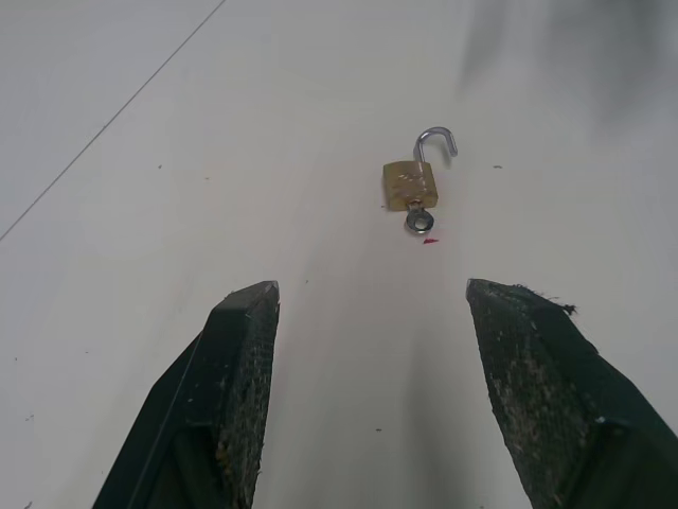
how far away is point 442,470 from the camera in this shot
Report lengths in m. 0.130 meters
Distance of point 45,212 from the lens in m? 0.222 meters
What's the distance from my viewpoint to point 227,397 in m? 0.063 meters
